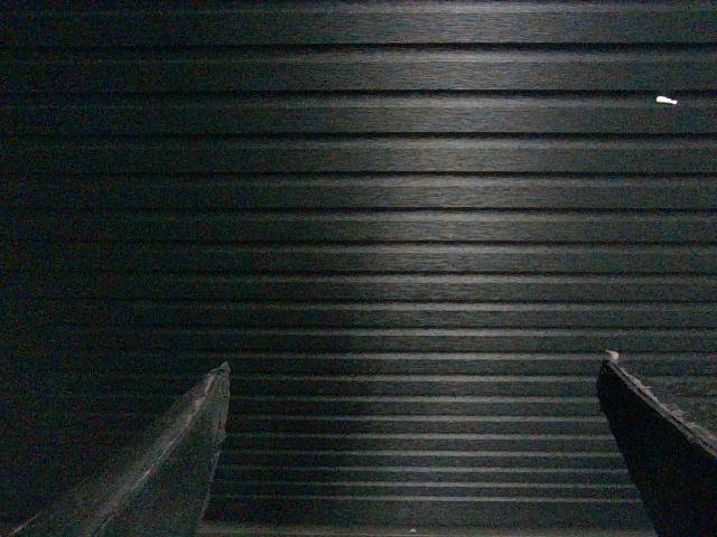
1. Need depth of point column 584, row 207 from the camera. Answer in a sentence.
From the viewpoint of this photo, point column 584, row 207 is 11 inches away.
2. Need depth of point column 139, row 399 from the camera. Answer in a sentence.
From the viewpoint of this photo, point column 139, row 399 is 14 inches away.
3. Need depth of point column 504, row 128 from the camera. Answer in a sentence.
From the viewpoint of this photo, point column 504, row 128 is 10 inches away.
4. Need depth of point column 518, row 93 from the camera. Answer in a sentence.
From the viewpoint of this photo, point column 518, row 93 is 10 inches away.
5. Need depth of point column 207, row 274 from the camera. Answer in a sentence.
From the viewpoint of this photo, point column 207, row 274 is 12 inches away.
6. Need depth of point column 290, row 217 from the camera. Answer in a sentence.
From the viewpoint of this photo, point column 290, row 217 is 11 inches away.
